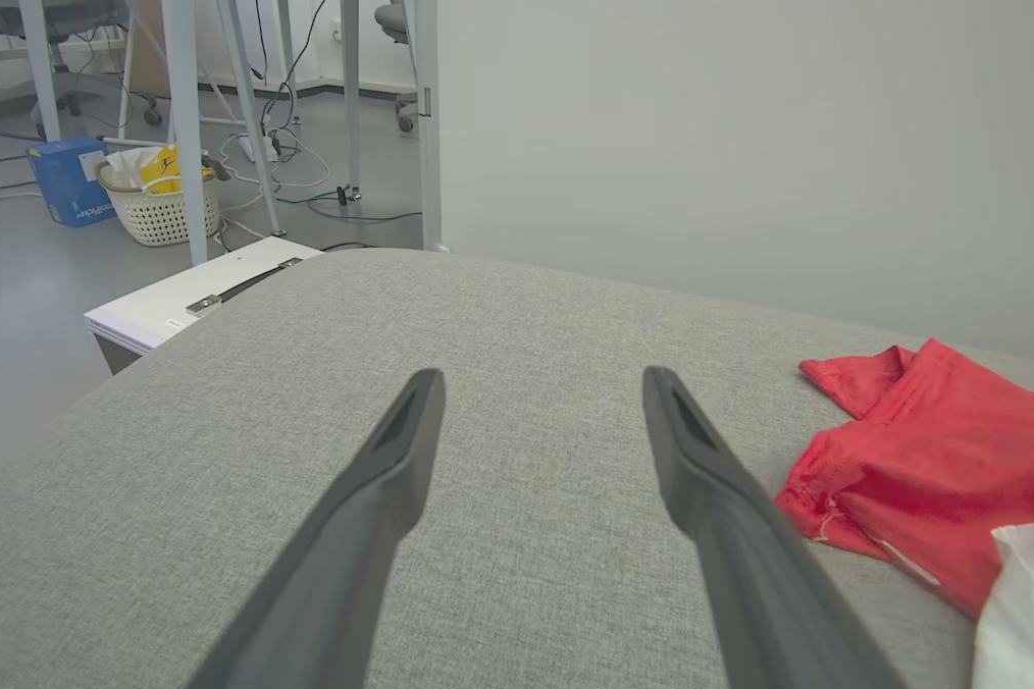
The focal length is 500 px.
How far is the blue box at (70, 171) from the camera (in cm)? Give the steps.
True size ≈ 22.1 cm
Edges: (64, 140), (81, 225)
Apparent size = √((81 − 64)² + (225 − 140)²) = 87 px
Distance = focal length × true size ÷ apparent size = 500 × 22.1 ÷ 87 = 127.0 cm
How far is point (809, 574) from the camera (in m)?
0.06
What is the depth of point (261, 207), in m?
1.47
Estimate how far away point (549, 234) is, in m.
0.69
